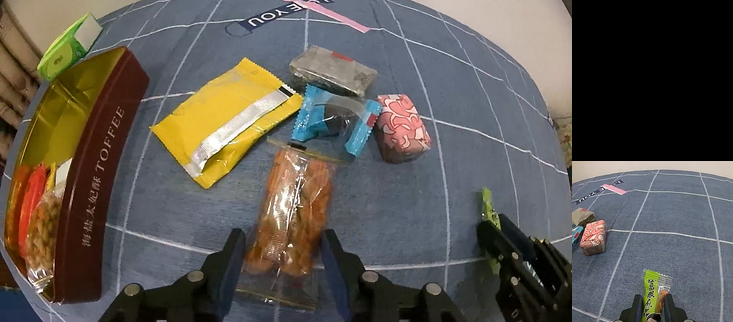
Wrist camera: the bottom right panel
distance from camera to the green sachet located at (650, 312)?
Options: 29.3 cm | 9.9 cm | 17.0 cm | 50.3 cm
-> 9.9 cm
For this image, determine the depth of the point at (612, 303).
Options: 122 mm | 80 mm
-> 122 mm
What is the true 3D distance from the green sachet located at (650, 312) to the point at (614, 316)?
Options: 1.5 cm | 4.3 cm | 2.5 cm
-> 4.3 cm
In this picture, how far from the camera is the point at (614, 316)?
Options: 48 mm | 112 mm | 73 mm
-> 112 mm
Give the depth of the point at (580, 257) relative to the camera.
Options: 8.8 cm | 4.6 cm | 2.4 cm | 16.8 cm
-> 16.8 cm
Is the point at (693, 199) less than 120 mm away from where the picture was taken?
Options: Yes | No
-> No
